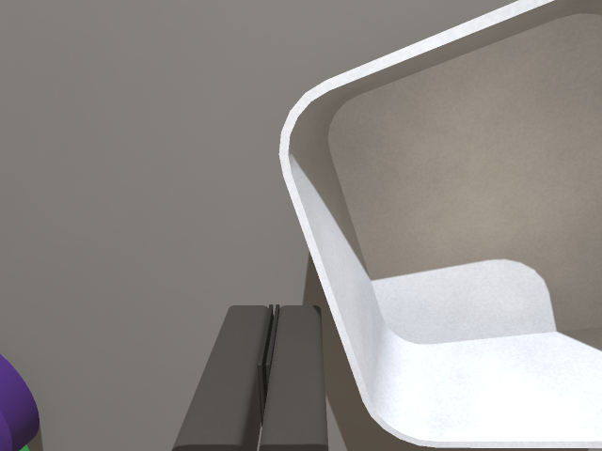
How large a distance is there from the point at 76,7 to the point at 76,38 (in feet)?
0.035

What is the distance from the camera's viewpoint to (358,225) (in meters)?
0.119

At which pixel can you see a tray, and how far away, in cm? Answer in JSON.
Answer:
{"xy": [465, 226], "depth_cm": 10.9}

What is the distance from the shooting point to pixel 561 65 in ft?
0.293

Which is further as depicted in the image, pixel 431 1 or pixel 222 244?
pixel 222 244

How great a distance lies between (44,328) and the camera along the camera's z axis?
19.4cm

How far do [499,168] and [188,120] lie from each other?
0.105 m

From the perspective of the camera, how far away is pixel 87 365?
0.633 feet

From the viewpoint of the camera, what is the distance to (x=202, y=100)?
12.4 centimetres

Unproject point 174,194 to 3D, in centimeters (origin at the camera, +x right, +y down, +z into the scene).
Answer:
(-5.1, -1.3, 14.0)

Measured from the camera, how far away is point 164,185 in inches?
5.53

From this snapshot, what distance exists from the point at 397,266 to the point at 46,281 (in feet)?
0.578

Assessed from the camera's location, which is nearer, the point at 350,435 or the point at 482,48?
the point at 482,48

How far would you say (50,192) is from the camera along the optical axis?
0.524ft

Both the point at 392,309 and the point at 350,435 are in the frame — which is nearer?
the point at 392,309

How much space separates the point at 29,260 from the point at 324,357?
0.158m

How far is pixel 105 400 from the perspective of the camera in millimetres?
198

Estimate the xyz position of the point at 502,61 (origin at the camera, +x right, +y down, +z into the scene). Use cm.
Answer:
(5.4, -4.4, 9.3)
